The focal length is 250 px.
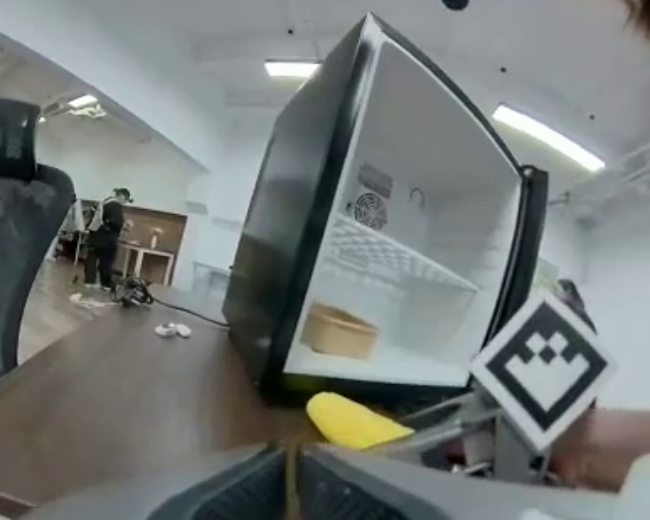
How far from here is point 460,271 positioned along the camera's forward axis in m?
0.52

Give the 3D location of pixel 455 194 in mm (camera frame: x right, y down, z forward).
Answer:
(305, -161, 589)

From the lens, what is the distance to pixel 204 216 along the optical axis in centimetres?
389.6

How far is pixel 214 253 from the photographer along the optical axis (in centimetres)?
386.0

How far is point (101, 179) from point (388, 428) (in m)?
5.23

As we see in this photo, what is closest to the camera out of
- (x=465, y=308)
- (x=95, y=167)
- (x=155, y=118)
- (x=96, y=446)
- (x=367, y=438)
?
(x=96, y=446)

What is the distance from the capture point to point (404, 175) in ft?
1.93

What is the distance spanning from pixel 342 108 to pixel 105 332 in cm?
41.5

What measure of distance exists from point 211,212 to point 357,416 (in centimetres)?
423.7

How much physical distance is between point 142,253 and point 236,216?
1660 millimetres

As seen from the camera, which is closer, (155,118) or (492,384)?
(492,384)

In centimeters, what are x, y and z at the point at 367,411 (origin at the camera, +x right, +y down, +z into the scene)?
(4.6, 14.3, 21.7)

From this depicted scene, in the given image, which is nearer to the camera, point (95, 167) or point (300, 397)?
point (300, 397)

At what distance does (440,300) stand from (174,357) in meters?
0.52

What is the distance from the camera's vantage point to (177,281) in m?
3.74

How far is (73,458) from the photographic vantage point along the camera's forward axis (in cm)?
8.0

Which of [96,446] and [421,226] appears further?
[421,226]

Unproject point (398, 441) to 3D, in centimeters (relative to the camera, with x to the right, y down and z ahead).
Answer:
(5.6, 12.4, 14.8)

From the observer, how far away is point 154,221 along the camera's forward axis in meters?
3.70

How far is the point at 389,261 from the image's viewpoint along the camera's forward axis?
493 millimetres

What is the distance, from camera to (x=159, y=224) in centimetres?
372.3

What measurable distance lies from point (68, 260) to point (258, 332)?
534.7 centimetres

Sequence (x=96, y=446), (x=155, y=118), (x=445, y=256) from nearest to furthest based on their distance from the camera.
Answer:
(x=96, y=446)
(x=445, y=256)
(x=155, y=118)
